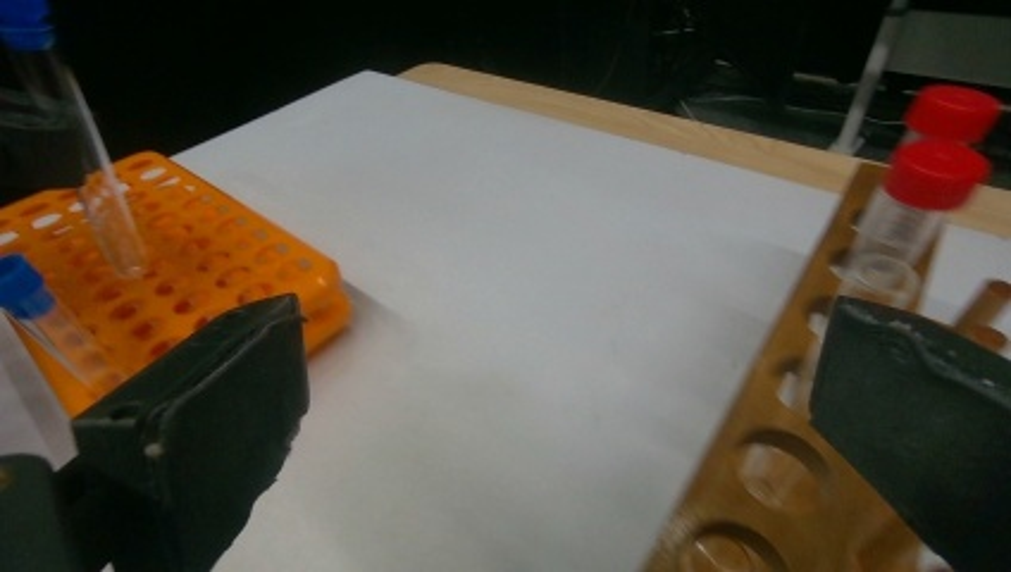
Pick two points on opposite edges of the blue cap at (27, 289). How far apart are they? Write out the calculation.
Physical size: about 2.0 cm
Edges: (27, 260), (27, 318)
Apparent size = 318 - 260 = 58 px
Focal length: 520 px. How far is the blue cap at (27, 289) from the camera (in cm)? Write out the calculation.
Distance = focal length * physical size / apparent size = 520 * 2.0 / 58 = 17.9 cm
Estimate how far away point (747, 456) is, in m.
0.14
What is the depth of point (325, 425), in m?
0.25
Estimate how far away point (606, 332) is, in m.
0.28
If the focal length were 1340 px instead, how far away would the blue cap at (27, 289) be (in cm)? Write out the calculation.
Distance = focal length * physical size / apparent size = 1340 * 2.0 / 58 = 46.2 cm
